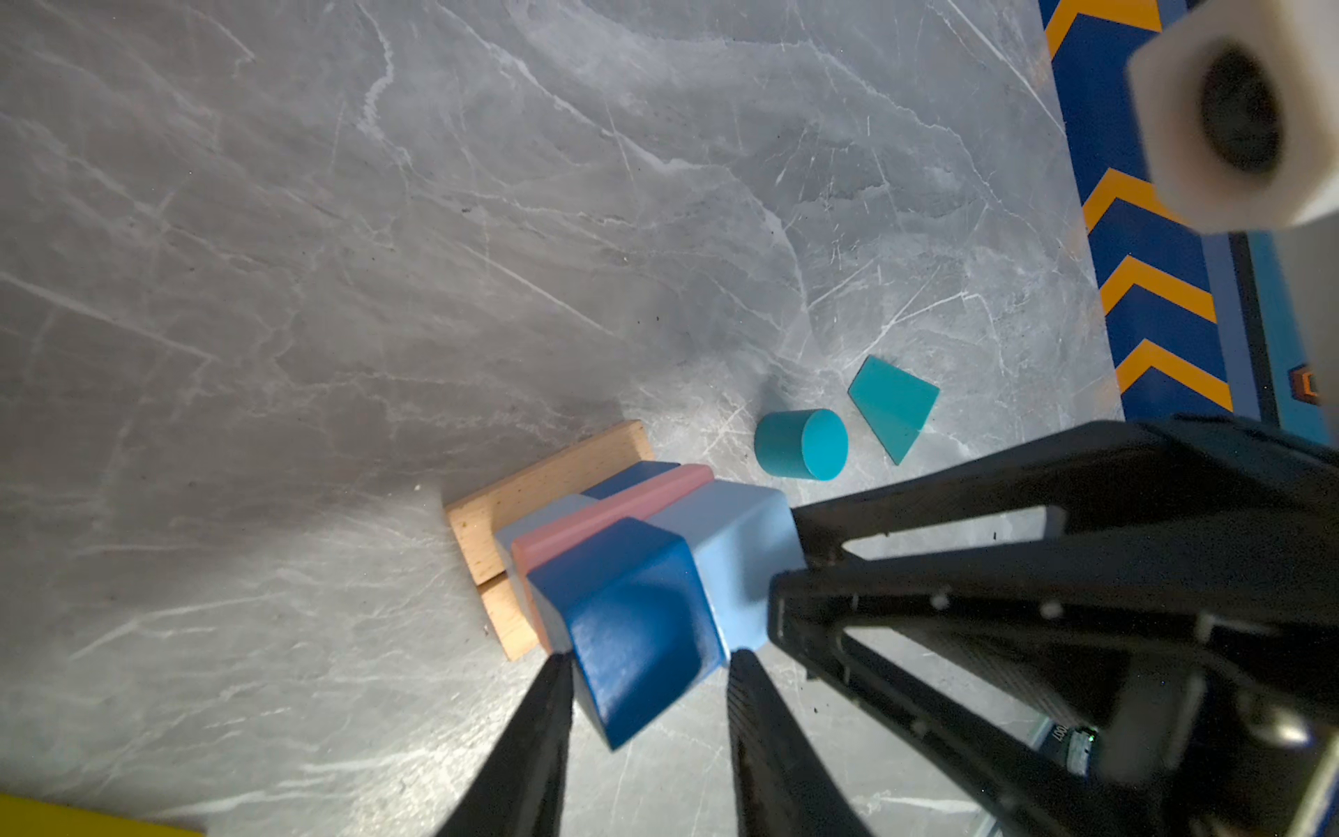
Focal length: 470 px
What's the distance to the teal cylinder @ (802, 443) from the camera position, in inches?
7.9 in
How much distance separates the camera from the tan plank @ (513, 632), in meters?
0.156 m
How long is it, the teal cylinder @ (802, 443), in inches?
1.6 in
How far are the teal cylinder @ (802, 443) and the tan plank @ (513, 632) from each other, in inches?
5.2 in
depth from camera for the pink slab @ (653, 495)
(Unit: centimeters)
13.3 cm
